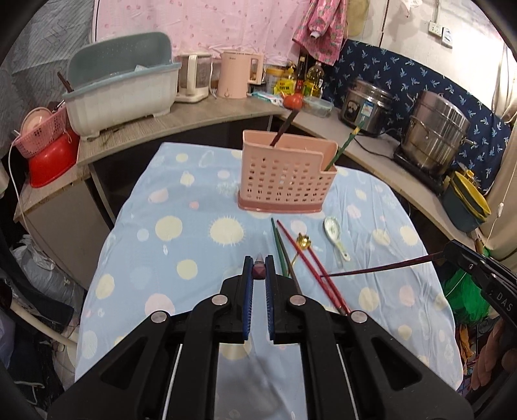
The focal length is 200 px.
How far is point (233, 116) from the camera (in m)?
0.631
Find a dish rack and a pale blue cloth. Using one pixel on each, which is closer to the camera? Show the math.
Dish rack: at (282, 178), depth ≈ 35.4 cm
Pale blue cloth: at (189, 183), depth ≈ 43.1 cm
Comparison: 35.4 < 43.1
Closer to the camera: dish rack
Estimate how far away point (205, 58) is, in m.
0.624
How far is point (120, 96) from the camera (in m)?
0.407
